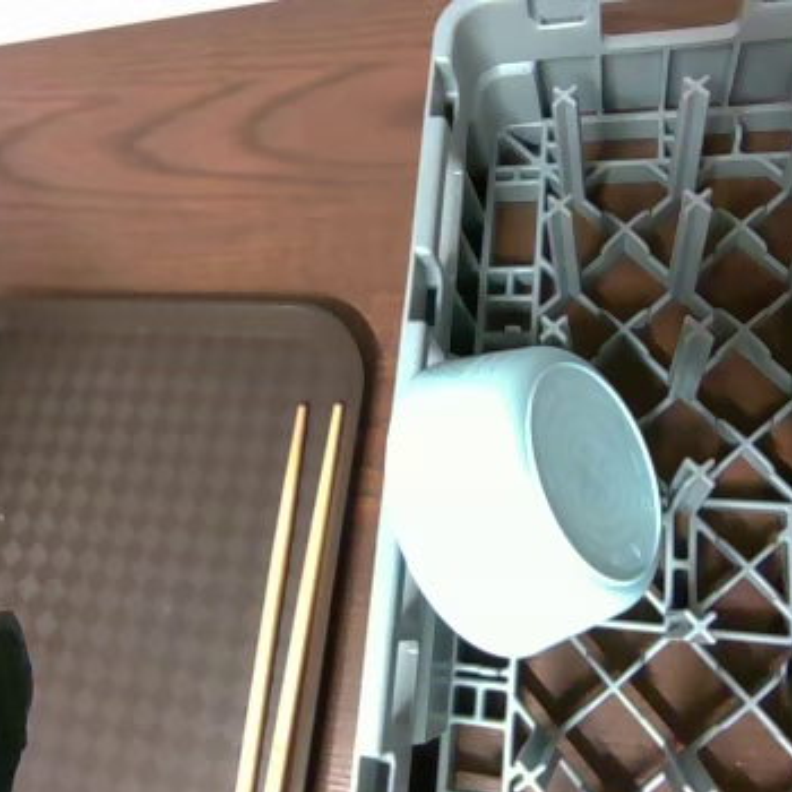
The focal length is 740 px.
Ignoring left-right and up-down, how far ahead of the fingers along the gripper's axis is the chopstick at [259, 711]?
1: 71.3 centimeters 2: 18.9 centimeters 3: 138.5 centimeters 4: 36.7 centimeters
2
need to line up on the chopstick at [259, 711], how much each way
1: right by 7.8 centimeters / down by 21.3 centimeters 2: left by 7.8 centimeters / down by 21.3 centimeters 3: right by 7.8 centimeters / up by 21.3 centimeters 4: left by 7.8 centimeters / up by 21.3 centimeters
2
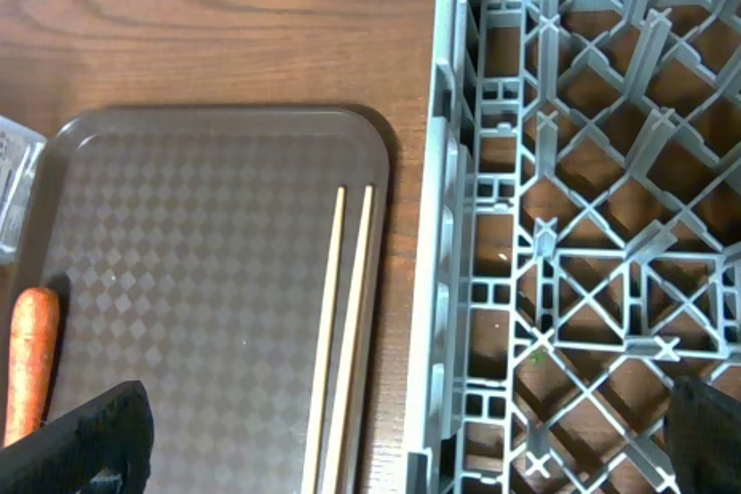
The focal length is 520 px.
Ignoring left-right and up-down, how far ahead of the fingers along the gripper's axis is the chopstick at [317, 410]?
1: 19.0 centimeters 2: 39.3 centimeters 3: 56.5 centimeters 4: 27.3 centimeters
1
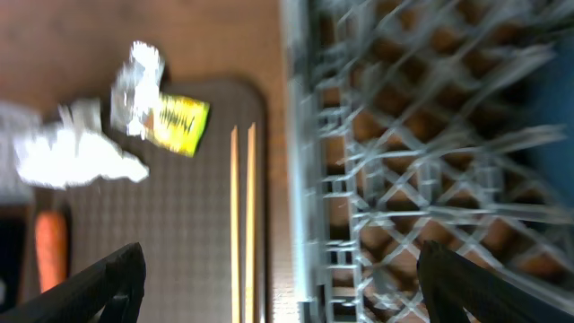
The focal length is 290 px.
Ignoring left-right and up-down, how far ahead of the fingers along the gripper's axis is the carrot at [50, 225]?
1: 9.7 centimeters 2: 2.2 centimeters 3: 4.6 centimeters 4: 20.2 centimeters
4
